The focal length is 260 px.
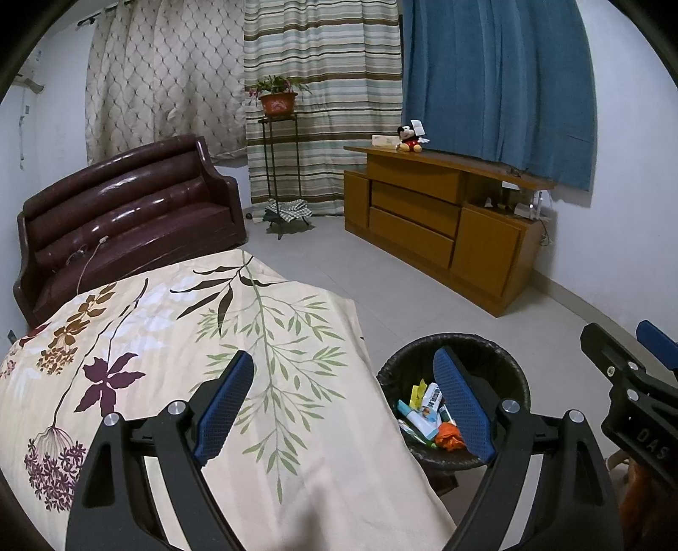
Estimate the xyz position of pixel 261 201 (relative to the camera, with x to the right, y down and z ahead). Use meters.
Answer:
(-0.757, -0.781, 2.252)

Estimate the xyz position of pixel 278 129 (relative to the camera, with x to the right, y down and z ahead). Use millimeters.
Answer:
(-530, -1266, 1805)

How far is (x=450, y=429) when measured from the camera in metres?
0.335

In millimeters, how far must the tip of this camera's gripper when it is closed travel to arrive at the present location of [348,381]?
126

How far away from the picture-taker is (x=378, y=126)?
1877 millimetres

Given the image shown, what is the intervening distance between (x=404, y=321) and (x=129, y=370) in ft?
3.643

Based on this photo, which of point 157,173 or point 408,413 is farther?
point 157,173

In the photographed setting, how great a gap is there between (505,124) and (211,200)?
7.296 ft

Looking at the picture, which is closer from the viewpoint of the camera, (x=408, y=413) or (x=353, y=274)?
(x=408, y=413)

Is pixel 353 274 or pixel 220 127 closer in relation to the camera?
pixel 353 274

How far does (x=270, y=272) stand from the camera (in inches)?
20.06

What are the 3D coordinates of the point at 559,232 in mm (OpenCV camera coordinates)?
(1290, -316, 1126)

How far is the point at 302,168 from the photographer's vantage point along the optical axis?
2046 millimetres

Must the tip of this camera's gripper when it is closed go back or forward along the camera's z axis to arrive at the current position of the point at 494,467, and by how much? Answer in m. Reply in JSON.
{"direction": "back", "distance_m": 0.084}

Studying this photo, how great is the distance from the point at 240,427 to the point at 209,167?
223.7cm

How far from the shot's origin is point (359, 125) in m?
1.862

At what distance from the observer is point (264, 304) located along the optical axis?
0.349 metres

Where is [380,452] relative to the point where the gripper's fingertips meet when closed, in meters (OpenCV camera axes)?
(0.031, 0.103, 0.050)

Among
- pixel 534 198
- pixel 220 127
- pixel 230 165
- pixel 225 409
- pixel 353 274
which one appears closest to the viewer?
pixel 225 409

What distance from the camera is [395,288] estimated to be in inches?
55.68

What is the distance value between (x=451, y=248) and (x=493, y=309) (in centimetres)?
38.9

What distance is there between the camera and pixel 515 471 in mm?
42

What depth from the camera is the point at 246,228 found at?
223.0cm

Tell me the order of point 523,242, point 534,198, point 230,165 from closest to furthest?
point 523,242 → point 534,198 → point 230,165

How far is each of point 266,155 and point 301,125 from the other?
409mm

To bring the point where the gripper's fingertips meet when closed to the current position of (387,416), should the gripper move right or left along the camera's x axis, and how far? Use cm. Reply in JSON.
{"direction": "right", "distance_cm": 4.0}

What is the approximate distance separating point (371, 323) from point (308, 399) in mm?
980
